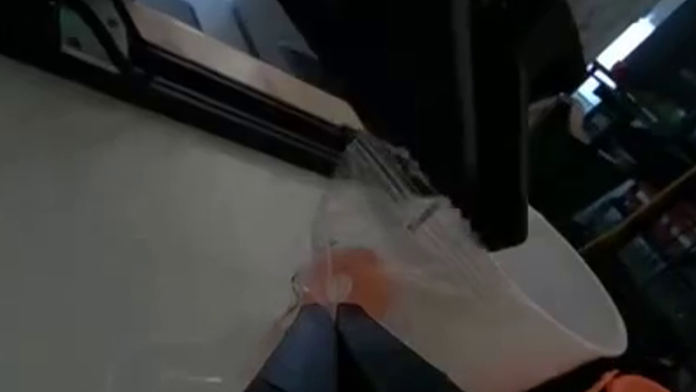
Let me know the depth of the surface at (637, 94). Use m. 3.013 metres.
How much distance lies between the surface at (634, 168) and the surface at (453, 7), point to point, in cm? 306.7 centimetres.
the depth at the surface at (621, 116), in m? 3.051 metres.
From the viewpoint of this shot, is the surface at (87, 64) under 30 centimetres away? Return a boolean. False
